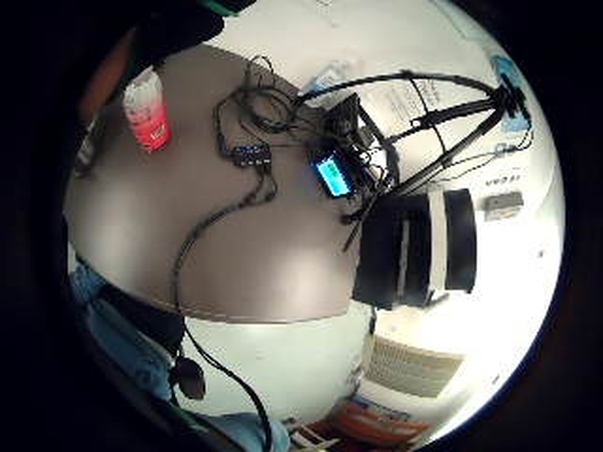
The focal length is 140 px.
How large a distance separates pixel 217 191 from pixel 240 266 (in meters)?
0.16

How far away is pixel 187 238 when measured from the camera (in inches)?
8.36

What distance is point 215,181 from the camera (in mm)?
253

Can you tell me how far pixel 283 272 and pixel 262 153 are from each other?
0.927 ft

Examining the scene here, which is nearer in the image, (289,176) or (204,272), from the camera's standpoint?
(204,272)

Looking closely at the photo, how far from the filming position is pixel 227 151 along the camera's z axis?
0.26m

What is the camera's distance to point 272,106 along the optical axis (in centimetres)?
34.4

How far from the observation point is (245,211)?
0.941 feet

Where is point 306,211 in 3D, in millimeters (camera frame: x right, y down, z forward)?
(0, -16, 383)

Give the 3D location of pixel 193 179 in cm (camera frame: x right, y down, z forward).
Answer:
(-22.1, -7.4, 22.6)

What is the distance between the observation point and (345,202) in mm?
484

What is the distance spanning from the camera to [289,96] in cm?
34.2

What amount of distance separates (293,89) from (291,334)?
5.615ft

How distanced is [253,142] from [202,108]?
0.529 ft

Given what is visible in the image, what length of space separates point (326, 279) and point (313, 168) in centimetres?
33.4

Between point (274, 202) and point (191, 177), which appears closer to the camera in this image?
point (191, 177)

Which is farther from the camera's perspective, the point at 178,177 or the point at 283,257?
the point at 283,257

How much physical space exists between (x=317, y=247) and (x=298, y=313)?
190mm

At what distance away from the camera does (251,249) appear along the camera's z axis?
28.6 cm

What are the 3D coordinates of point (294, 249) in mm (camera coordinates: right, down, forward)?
(-28, 80, 350)

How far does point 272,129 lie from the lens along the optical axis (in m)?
0.33
